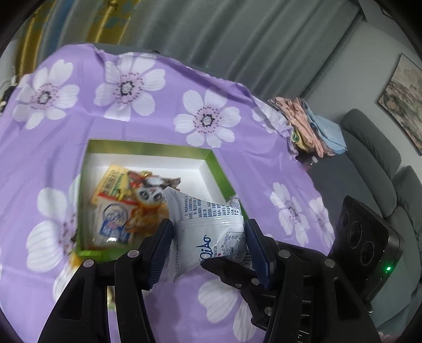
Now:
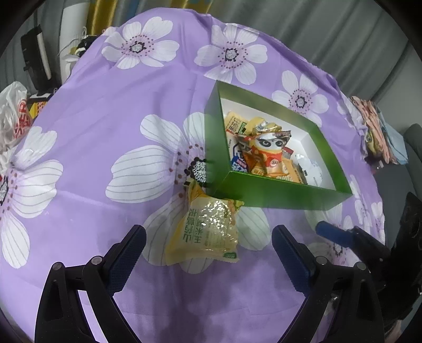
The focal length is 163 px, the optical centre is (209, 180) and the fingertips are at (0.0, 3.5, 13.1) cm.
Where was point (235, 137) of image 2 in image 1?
[108, 198]
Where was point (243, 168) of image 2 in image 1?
[113, 230]
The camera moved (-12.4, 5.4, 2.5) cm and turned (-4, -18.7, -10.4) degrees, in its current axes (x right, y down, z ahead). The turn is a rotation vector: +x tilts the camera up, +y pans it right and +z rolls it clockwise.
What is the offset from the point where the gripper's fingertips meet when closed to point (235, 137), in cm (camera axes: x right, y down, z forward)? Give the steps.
In image 1: (108, 198)
Lens distortion: too large to triangulate
Depth ≈ 22.7 cm
Right of the camera ≈ 3.7 cm
Down from the camera ≈ -6.2 cm
From the fingertips = (right, down, depth) − fingertips = (3.7, -6.2, 22.7) − (0.0, 3.5, 13.1) = (3.7, -9.7, 9.6) cm
Is that point where the fingertips would close? no
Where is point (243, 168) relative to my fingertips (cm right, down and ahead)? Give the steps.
In image 1: (113, 230)
Lens distortion: too large to triangulate
Depth ≈ 21.7 cm
Right of the camera = (x − centre x) × depth / focal length = (243 − 209) × 21.7 / 163 = 4.5 cm
Down from the camera = (y − centre y) × depth / focal length = (168 − 180) × 21.7 / 163 = -1.6 cm
From the fingertips = (right, down, depth) − fingertips = (4.5, -1.6, 21.7) − (0.0, 3.5, 13.1) = (4.5, -5.1, 8.6) cm
Is that point where the fingertips would close? no
